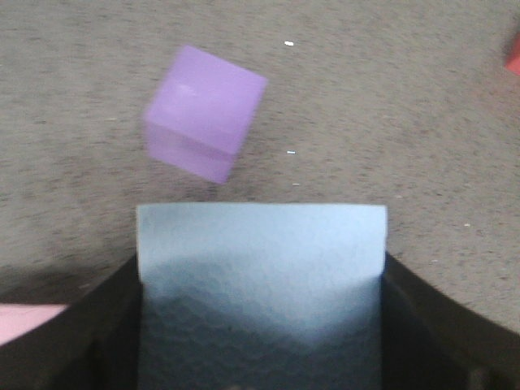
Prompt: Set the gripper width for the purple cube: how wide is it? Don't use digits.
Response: Fifty-nine millimetres.

